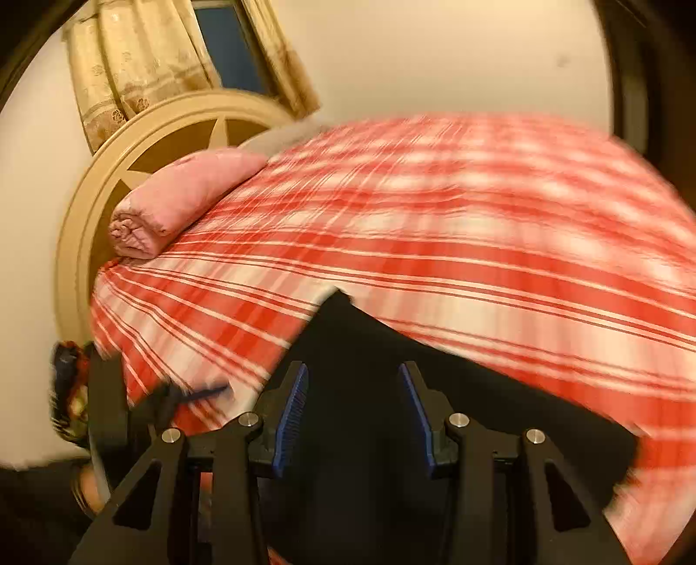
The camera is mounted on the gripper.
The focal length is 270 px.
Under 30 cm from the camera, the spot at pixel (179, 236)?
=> No.
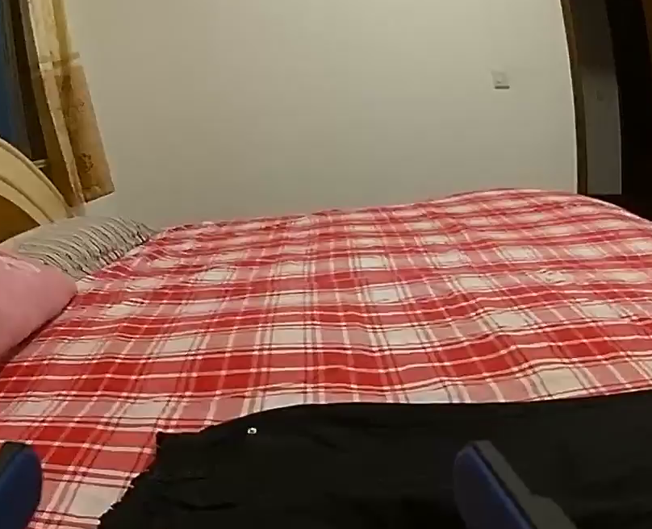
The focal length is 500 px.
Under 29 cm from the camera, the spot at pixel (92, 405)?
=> No.
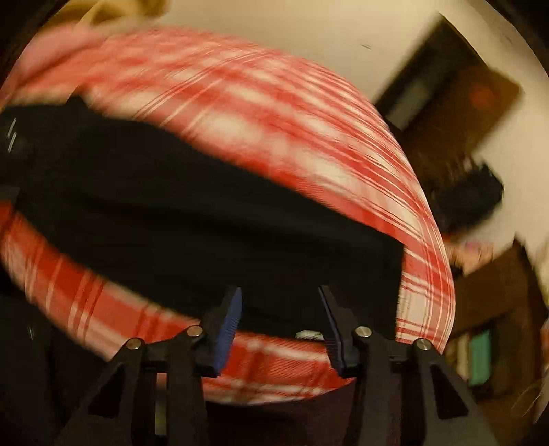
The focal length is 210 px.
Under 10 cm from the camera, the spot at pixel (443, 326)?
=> No.
